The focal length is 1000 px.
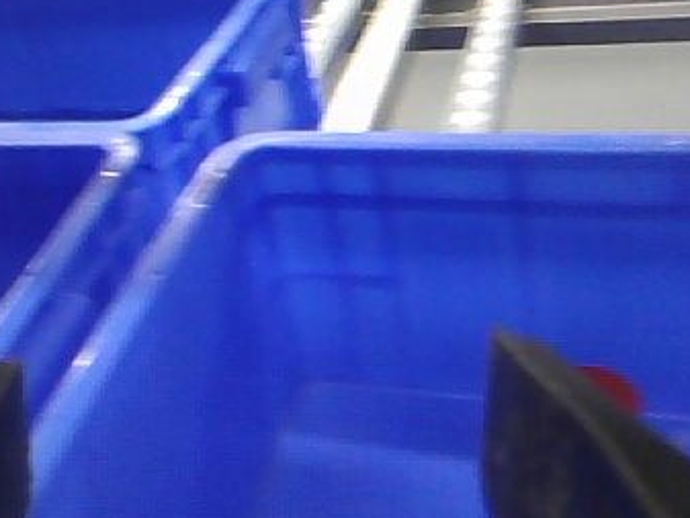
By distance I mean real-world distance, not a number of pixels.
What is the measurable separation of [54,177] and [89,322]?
0.110 meters

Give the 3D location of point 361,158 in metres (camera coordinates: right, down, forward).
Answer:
(0.008, -0.047, 0.472)

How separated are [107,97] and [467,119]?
316mm

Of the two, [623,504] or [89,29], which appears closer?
[623,504]

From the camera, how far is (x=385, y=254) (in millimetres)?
502

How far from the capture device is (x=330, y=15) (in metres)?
0.984

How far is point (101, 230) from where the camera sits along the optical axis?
46.1cm

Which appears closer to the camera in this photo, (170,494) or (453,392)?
(170,494)

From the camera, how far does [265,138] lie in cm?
48.7

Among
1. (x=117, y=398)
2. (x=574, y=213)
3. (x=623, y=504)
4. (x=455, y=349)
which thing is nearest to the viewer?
(x=623, y=504)

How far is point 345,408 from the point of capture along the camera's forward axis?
550 millimetres

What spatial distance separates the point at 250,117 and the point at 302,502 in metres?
0.249

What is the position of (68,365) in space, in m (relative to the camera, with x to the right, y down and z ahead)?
(-0.120, 0.046, 0.434)

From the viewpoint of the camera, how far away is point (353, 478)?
51.5 centimetres

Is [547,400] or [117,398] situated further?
[117,398]

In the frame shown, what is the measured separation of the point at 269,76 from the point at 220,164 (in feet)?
0.698

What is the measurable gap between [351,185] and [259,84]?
0.185 metres

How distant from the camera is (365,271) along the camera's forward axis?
512 mm

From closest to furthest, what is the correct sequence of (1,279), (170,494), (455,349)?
(170,494)
(455,349)
(1,279)

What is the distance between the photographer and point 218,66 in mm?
581

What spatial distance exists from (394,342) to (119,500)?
0.197 metres

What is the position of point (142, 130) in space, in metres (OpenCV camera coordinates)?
(-0.105, -0.067, 0.511)

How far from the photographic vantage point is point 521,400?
0.349ft
